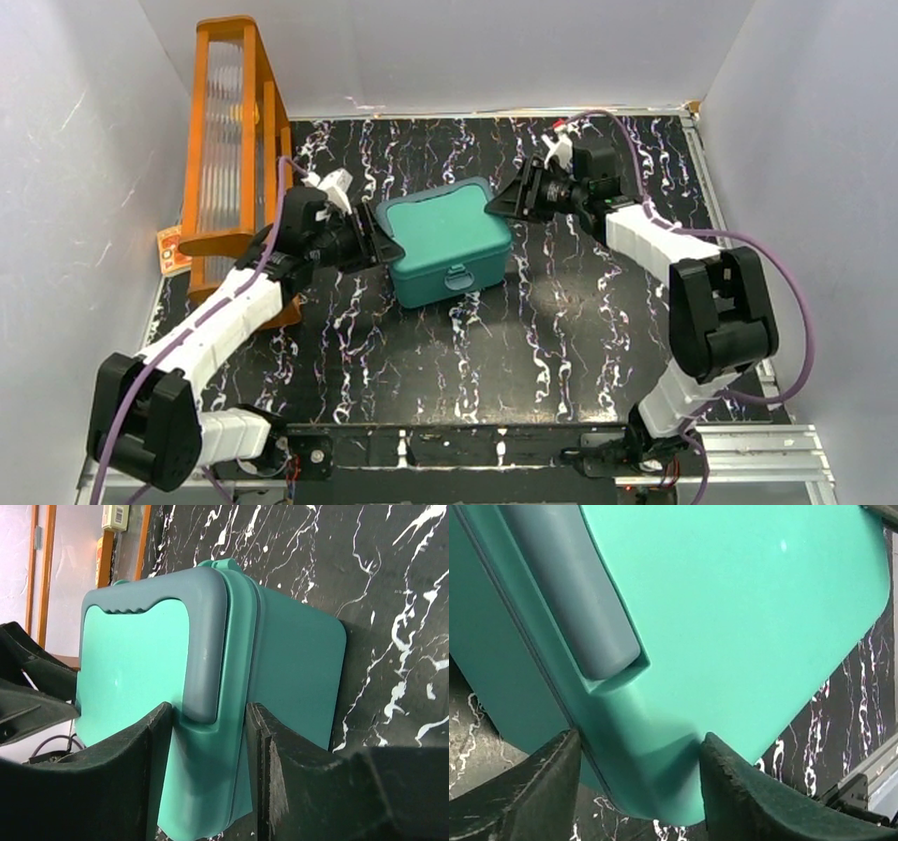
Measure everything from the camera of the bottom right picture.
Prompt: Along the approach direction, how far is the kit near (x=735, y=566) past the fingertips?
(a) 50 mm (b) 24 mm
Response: (a)

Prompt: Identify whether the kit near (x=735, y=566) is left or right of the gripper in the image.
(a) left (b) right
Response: (b)

